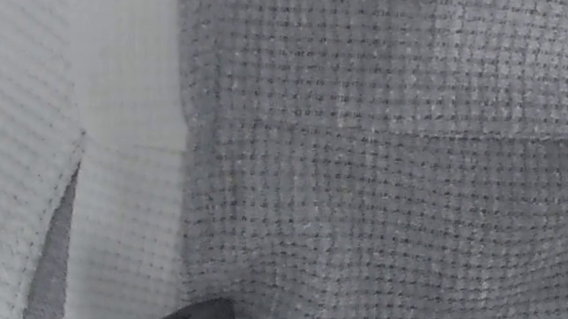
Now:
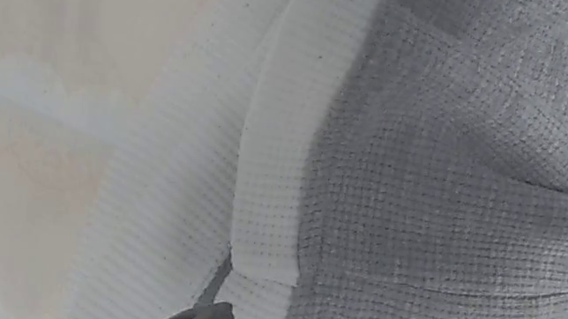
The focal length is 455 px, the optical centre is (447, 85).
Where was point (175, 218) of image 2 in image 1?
[21, 58]
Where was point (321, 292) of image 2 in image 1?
[230, 142]
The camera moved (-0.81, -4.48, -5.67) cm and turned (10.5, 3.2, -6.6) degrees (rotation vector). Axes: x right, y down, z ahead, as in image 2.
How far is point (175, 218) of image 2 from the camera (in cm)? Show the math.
Match in image 1: (21, 58)
Lens distortion: too large to triangulate
Depth by eye ≈ 12.6 cm
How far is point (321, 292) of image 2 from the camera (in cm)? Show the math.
Match in image 1: (230, 142)
Lens distortion: too large to triangulate
Depth by eye ≈ 13.3 cm
